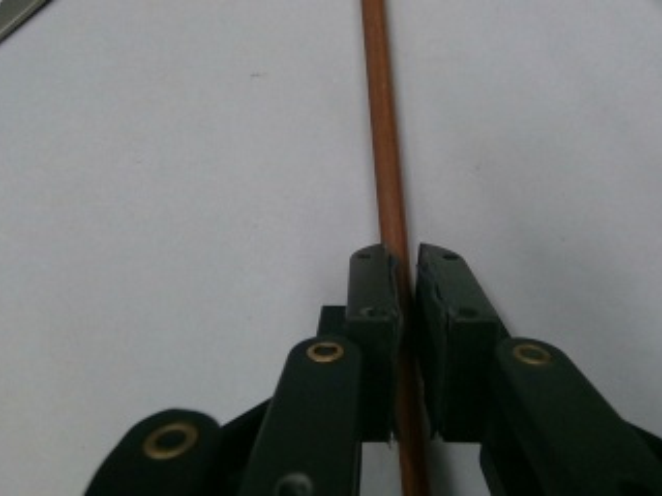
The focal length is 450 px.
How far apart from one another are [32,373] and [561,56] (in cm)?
16.8

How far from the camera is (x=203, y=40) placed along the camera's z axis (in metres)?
0.146

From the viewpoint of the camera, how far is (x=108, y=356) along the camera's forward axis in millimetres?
113

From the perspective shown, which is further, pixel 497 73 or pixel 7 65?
pixel 7 65

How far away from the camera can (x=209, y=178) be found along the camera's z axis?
12.8 cm

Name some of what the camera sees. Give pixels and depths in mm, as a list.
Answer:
- chopstick (385, 145): 124 mm

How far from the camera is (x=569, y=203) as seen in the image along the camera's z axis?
11.4 cm

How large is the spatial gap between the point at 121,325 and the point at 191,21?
0.100 meters

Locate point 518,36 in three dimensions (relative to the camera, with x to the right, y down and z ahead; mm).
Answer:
(57, -65, 134)

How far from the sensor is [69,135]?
0.455 ft

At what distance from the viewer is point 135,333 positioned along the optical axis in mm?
115

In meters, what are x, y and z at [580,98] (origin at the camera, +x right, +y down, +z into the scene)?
(0.071, -0.043, 0.124)

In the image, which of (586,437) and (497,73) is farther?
(497,73)

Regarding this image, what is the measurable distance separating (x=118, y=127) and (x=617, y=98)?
14.6 cm

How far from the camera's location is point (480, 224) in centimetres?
11.5

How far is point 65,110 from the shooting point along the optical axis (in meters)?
0.142

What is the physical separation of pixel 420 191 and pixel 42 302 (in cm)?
10.3

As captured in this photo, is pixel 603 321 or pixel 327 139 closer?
pixel 603 321
